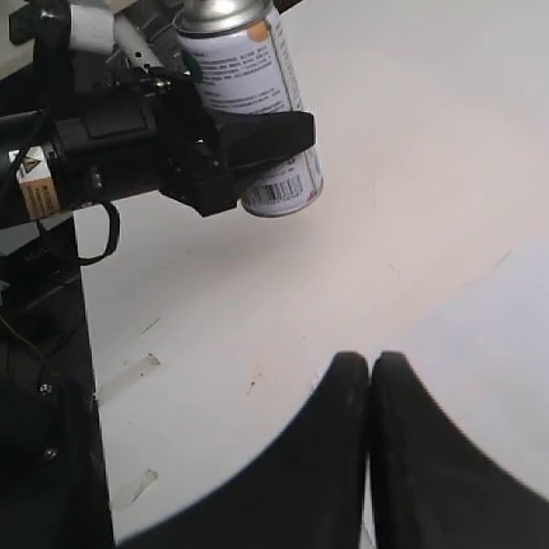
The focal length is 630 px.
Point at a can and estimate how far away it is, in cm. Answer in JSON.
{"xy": [236, 56], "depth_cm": 35.6}
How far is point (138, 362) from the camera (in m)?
0.597
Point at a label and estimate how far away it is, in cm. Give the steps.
Location: (35, 178)
Endpoints: (26, 154), (46, 216)
Apparent size = √((46 − 26)² + (216 − 154)²) = 65 px
True size ≈ 3.5 cm
Distance = focal length × true size ÷ apparent size = 630 × 3.5 ÷ 65 = 33.9 cm
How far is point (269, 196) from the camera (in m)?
0.422
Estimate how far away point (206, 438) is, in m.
0.511
